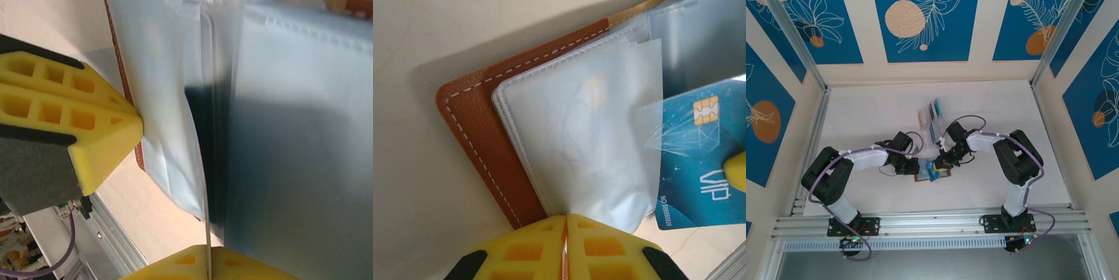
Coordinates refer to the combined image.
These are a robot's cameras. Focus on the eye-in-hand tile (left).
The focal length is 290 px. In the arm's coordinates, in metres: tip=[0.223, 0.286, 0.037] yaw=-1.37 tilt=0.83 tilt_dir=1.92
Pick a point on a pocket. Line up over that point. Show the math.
Pocket: pixel (342, 162)
Going straight down, the gripper lands at: (259, 223)
Offset right in the picture ~ 0.022 m
Offset up in the picture ~ 0.037 m
Picture right, in the arm's axes = (cos(yaw), sin(yaw)) = (cos(-1.37), sin(-1.37)) = (0.199, -0.980)
Picture up, in the arm's axes = (-sin(yaw), cos(yaw)) = (0.980, 0.199)
Move = offset right * picture right + offset up * picture up = 0.022 * (0.199, -0.980) + 0.037 * (0.980, 0.199) = (0.041, -0.014) m
Goal = tip + move = (0.223, 0.286) + (0.041, -0.014) = (0.264, 0.272) m
Length of the move = sqrt(0.041**2 + (-0.014)**2) = 0.043 m
Lined up to begin with (within 0.02 m)? 0.043 >= 0.02, so no
